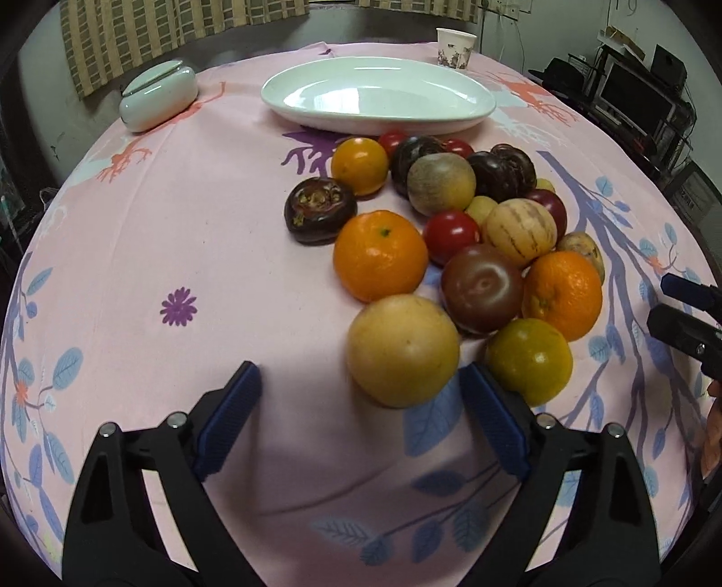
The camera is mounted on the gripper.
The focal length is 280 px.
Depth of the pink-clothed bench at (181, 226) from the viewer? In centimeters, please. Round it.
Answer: 16
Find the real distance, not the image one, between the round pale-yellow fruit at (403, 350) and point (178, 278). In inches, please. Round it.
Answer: 5
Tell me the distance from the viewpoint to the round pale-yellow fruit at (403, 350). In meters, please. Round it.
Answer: 0.09
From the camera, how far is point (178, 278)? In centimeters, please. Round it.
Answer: 14
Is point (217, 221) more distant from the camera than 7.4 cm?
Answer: Yes
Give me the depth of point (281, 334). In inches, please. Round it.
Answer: 5
